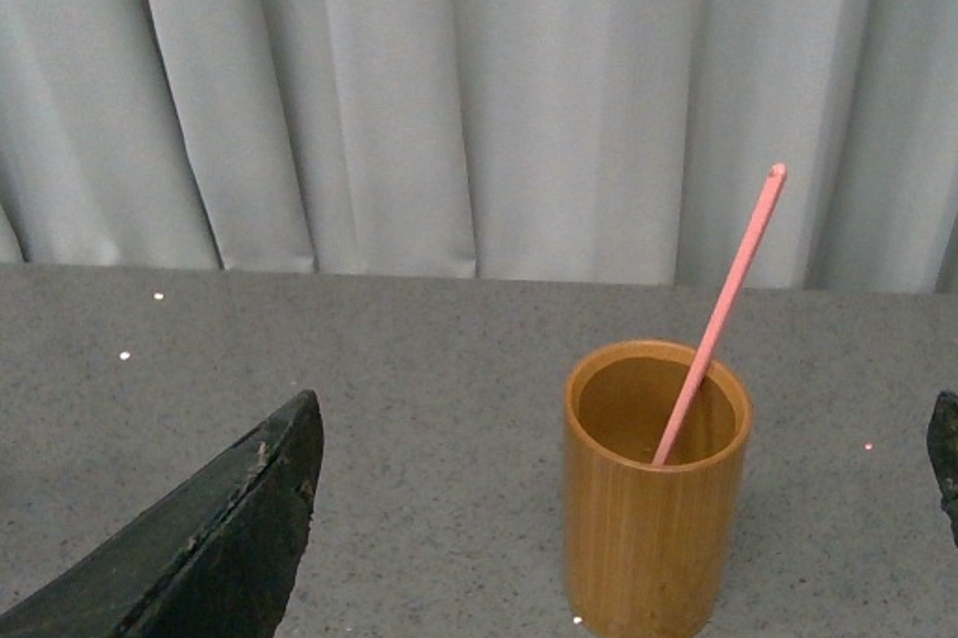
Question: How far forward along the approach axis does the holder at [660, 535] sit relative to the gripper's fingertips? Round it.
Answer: 5 in

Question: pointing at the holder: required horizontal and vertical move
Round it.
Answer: right by 1 in / down by 8 in

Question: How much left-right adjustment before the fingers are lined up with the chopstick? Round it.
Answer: right by 3 in

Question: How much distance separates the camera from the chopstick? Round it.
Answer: 13 in

